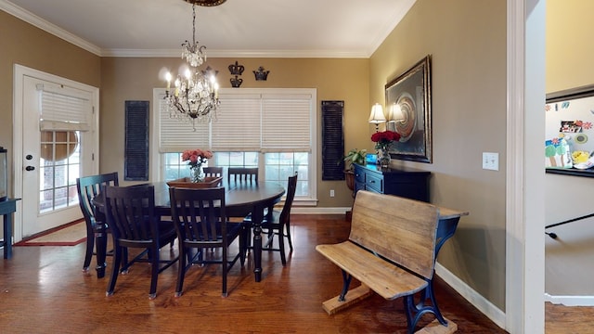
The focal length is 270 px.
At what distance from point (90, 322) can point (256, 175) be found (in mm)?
2216

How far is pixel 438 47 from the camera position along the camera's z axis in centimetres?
240

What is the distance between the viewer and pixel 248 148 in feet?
15.3

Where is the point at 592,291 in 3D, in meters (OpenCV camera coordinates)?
(2.50, 1.05, 2.25)

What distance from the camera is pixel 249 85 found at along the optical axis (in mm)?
4645

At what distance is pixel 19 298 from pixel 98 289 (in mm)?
544

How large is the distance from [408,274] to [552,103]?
2388 mm

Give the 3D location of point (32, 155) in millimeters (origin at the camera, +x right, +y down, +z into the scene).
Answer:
(-3446, -151, 3477)

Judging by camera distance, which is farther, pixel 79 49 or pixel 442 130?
pixel 79 49

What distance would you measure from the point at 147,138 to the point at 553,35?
552cm

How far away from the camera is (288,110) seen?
4664 millimetres

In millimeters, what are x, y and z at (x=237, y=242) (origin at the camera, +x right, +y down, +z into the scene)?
(-764, 965, 3400)

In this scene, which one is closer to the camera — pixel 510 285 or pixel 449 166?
pixel 510 285

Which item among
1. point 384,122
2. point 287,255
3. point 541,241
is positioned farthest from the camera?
point 384,122

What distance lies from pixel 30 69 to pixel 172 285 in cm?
343

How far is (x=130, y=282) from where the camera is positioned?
2.35 meters

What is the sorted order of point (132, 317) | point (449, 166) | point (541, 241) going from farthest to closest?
point (449, 166)
point (132, 317)
point (541, 241)

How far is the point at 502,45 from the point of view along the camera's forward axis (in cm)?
168

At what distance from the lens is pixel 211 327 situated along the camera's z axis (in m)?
1.77

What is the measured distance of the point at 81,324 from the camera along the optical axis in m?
1.81

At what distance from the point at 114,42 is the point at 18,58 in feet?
4.14

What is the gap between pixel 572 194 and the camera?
2.42 m

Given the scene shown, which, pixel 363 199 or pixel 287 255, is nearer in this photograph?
pixel 363 199
